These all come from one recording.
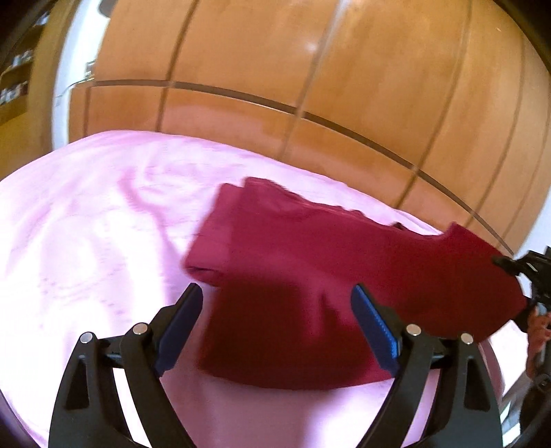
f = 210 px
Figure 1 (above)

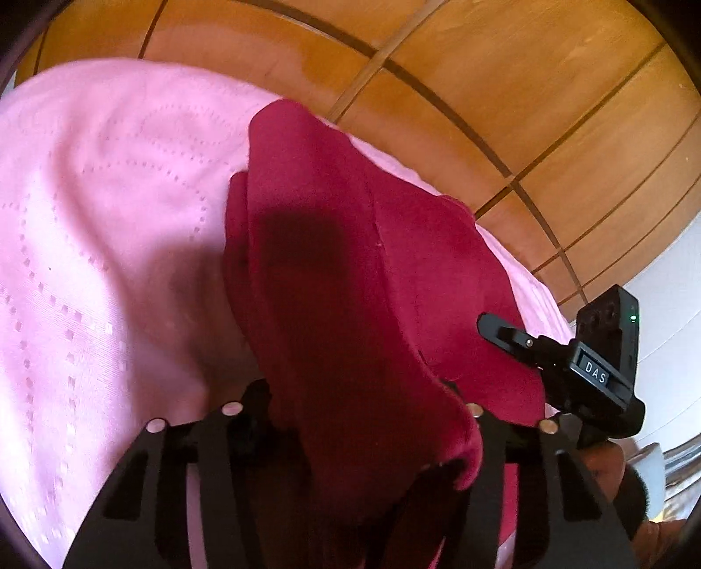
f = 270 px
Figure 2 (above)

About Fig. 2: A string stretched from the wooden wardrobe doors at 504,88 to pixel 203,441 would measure 58.9 centimeters.
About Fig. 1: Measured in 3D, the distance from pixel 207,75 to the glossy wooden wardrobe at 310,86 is 27.5 centimeters.
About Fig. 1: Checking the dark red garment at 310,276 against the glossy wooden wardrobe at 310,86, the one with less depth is the dark red garment.
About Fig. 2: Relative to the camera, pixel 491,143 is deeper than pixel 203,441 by 36.7 centimeters.
